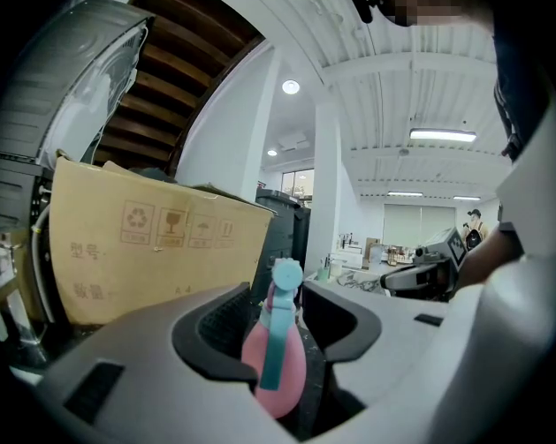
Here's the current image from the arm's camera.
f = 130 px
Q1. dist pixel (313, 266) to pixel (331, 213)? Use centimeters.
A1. Looks like 53.6 centimeters.

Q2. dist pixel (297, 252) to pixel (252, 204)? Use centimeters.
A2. Looks like 128.0 centimeters.

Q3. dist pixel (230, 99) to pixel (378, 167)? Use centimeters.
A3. Looks like 364.6 centimeters.

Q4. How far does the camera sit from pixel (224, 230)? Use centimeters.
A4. I'd estimate 29.3 centimeters.

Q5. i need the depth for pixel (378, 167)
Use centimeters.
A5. Estimated at 285.1 centimeters.

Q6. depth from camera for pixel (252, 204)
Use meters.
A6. Looks like 0.351 meters.

